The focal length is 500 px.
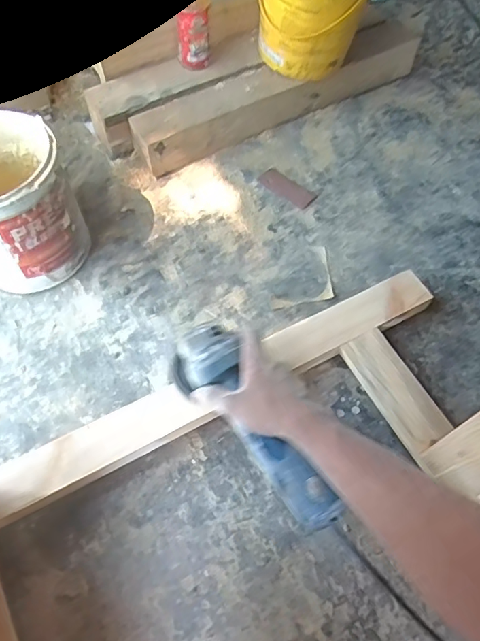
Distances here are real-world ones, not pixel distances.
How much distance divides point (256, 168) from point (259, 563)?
667 mm

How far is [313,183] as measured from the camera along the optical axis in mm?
894

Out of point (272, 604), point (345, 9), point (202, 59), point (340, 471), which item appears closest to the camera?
point (340, 471)

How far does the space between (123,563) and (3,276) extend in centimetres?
46.6

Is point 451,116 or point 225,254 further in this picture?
point 451,116

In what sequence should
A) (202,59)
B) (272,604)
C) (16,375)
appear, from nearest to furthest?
(272,604) → (16,375) → (202,59)

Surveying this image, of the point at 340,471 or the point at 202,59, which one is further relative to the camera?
the point at 202,59

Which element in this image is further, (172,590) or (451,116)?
(451,116)

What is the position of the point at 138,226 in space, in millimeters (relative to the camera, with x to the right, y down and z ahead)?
(-169, -156, 835)

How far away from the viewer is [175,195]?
87.4 centimetres

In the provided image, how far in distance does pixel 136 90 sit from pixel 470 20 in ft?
2.673

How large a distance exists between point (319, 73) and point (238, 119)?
16.7 centimetres

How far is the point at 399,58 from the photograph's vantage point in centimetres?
100.6

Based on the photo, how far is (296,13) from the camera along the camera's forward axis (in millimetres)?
787

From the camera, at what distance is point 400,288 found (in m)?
0.753

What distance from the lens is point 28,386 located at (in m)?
0.703

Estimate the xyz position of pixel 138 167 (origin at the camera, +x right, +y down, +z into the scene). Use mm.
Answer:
(-183, -276, 908)

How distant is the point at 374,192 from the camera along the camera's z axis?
0.876 metres

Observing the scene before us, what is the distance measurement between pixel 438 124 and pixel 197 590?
902 millimetres

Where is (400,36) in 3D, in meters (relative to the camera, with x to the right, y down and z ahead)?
(0.313, -0.554, 0.984)

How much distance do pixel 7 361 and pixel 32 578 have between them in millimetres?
290

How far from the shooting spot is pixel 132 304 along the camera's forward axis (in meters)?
0.757

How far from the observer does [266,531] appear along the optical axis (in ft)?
2.021
